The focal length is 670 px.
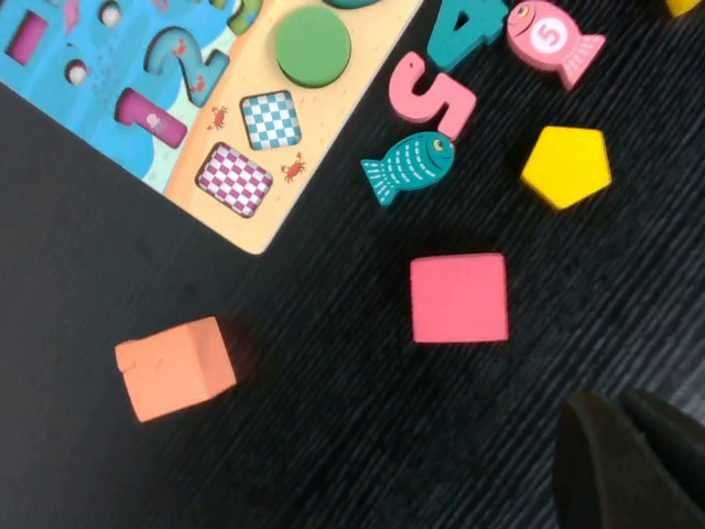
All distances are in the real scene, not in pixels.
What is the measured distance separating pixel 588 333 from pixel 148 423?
7.86 inches

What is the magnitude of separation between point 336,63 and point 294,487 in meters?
0.19

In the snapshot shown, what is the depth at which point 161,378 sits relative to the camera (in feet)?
0.91

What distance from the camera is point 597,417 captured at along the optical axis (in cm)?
10.1

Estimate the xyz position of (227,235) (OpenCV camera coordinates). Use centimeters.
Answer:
(-5.8, -1.6, 30.4)

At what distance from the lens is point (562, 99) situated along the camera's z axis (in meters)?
0.28

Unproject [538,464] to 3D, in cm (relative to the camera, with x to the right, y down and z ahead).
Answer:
(7.6, 8.1, 28.2)

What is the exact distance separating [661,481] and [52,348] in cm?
29.8

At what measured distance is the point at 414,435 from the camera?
0.29 metres

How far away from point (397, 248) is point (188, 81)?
0.12 meters

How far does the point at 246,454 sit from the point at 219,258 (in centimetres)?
8.9

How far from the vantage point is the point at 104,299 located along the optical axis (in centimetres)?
31.5

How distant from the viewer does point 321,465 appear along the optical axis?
0.30 m

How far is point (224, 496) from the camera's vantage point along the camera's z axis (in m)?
0.30

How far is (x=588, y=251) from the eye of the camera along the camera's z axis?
0.28m

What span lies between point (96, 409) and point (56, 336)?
4.0cm

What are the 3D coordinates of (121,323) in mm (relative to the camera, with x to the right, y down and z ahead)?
(-108, 24, 313)

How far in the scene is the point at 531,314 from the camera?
0.931 ft
